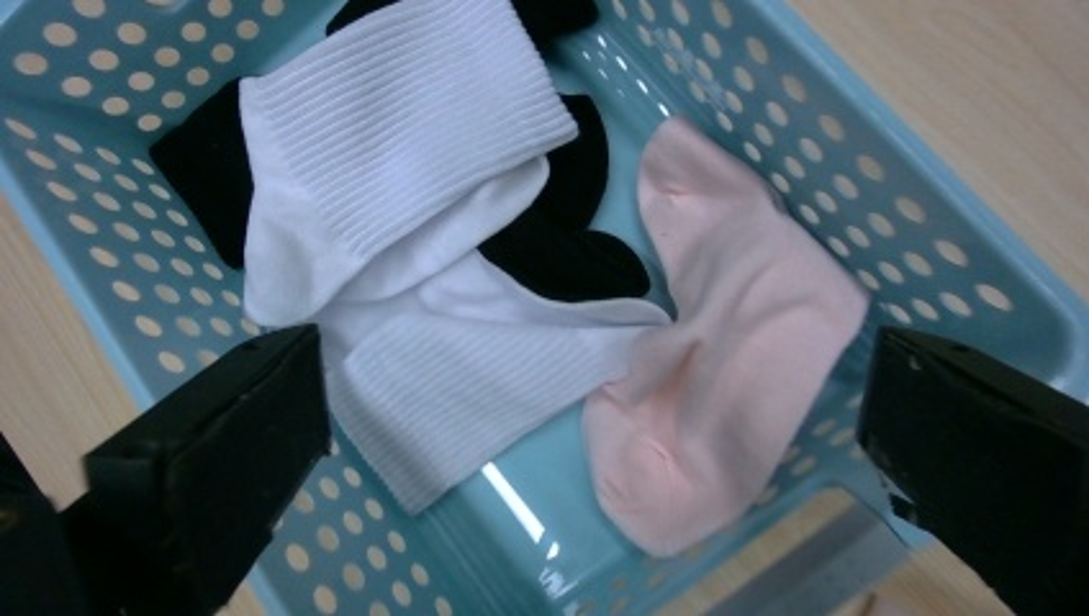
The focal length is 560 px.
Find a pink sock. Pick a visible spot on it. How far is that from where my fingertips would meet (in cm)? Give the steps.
Where the fingertips would meet: at (587, 340), depth: about 11.2 cm
Pink sock: at (733, 358), depth: about 18.0 cm
Ahead = object depth - fingertip depth = 18.0 - 11.2 = 6.8 cm
Right of the fingertips: about 5.2 cm
Down from the fingertips: about 1.0 cm
Distance = sqrt(ahead^2 + right^2 + down^2) = sqrt(6.8^2 + 5.2^2 + 1.0^2) = 8.6 cm
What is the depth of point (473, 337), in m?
0.212
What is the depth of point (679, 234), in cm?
20.6
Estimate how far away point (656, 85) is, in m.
0.225
